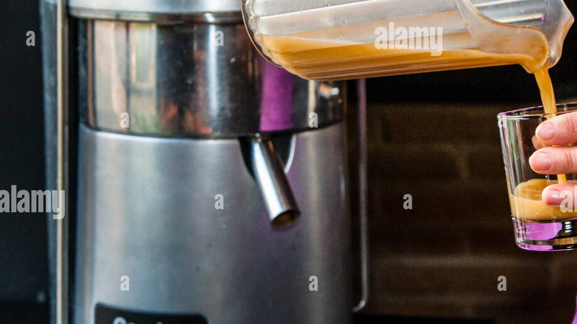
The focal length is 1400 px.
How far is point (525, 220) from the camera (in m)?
0.867
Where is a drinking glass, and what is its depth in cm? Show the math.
Pixel: (531, 187)
Endpoints: (518, 110), (575, 248)
Apparent span = √((575 - 518)² + (248 - 110)²) = 149 px
Real span ≈ 9.3 cm
Depth = focal length × real span / apparent span = 1400 × 9.3 / 149 = 87.4 cm
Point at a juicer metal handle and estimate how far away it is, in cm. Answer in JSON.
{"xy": [64, 81], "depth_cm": 114.4}
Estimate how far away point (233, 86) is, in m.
1.107
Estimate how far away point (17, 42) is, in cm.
141.1
